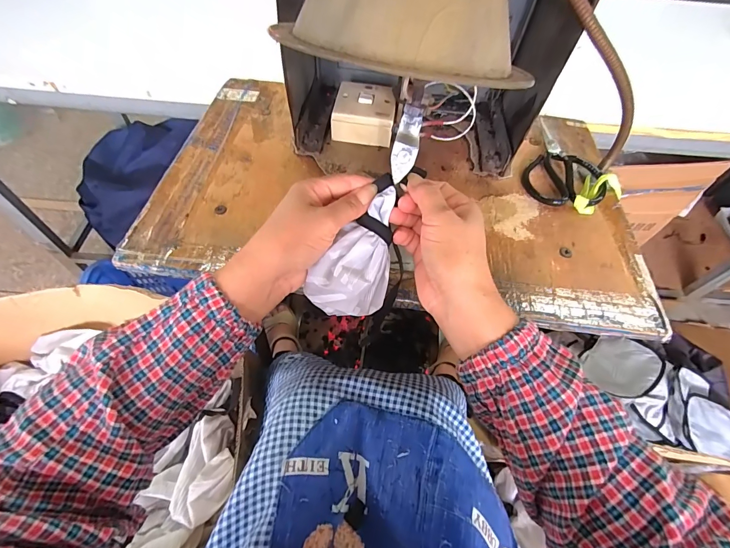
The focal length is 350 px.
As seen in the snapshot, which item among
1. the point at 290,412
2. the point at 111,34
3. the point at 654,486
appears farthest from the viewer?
the point at 111,34

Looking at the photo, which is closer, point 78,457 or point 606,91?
point 78,457

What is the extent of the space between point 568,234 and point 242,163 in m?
0.437

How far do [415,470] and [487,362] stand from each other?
0.216 metres

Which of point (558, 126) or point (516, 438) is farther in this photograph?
point (558, 126)

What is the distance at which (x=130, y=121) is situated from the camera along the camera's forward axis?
1254 millimetres

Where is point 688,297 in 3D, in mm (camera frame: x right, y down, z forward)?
(1019, 73, 1111)

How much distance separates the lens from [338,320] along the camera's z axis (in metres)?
1.164

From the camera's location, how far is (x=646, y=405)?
93.8 centimetres

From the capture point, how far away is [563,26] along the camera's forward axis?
1.253ft

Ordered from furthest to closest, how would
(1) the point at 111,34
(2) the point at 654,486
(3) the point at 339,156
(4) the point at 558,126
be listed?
(1) the point at 111,34 > (4) the point at 558,126 > (3) the point at 339,156 > (2) the point at 654,486

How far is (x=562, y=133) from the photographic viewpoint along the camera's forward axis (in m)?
0.577

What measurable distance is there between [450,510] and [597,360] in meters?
0.842

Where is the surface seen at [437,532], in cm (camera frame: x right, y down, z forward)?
(7.4, 26.3, 35.8)

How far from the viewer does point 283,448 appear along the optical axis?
406 mm

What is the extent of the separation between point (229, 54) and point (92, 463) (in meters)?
1.558

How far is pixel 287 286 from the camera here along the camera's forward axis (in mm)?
283

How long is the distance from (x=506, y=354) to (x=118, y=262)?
395 millimetres

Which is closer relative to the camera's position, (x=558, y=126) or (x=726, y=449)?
(x=558, y=126)

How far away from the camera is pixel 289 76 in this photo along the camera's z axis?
16.71 inches

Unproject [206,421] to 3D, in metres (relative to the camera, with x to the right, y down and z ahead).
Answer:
(-0.237, 0.220, 0.526)

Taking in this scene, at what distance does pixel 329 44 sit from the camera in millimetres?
246

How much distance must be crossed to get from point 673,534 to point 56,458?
0.361 meters
